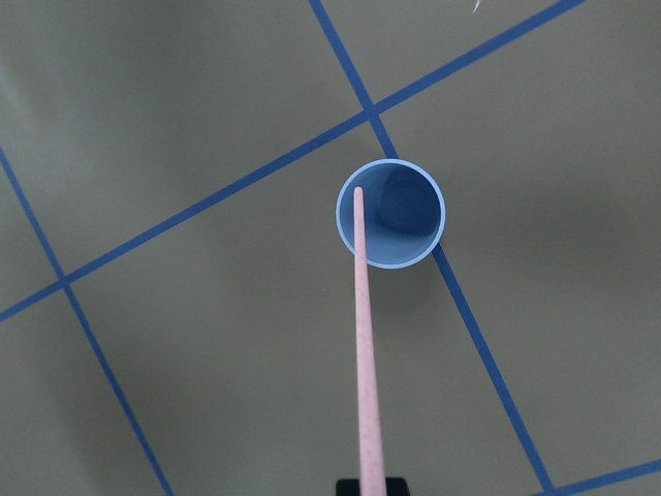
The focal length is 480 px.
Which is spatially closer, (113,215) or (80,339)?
(113,215)

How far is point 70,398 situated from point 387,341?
39.7 centimetres

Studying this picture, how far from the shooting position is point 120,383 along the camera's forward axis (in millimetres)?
555

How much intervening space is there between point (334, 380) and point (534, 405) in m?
0.19

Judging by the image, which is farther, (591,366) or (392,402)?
(392,402)

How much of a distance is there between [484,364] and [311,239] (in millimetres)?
202

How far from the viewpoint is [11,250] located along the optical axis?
565 mm

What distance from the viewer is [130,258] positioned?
1.723ft

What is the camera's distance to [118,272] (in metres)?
0.53

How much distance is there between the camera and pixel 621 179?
1.289 ft

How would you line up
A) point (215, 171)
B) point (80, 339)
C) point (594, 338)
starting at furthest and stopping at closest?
point (80, 339) → point (215, 171) → point (594, 338)

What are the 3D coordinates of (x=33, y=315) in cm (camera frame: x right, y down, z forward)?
(-35.8, 8.3, 57.1)

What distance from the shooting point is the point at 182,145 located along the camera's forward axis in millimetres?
488

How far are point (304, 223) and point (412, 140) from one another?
0.13 meters

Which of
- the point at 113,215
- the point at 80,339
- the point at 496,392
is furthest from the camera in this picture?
the point at 80,339

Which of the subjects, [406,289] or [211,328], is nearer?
[406,289]

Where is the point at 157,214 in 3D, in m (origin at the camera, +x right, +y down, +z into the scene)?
(-0.185, -0.034, 0.508)

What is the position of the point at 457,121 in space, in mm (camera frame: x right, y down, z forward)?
(110, -110, 418)

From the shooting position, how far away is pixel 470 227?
1.408 ft

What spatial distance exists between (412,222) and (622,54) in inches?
8.41

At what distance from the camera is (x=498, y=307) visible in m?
0.43

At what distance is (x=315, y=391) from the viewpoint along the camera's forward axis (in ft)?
1.62

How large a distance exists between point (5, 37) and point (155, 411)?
44.8 cm
